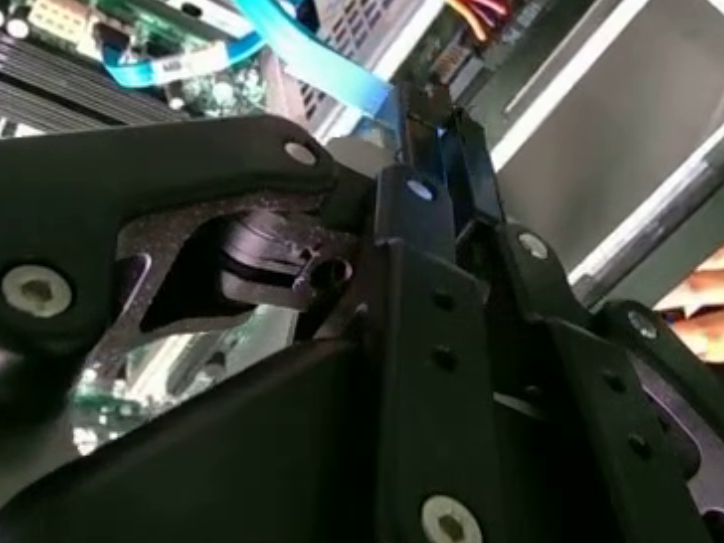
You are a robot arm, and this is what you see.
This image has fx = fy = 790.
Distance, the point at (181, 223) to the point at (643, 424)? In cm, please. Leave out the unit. 5.9
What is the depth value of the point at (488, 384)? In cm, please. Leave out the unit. 8.5
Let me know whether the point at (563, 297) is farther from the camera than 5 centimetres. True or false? true
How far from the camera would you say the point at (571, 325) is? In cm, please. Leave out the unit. 10.4
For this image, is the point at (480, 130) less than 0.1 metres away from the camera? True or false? false
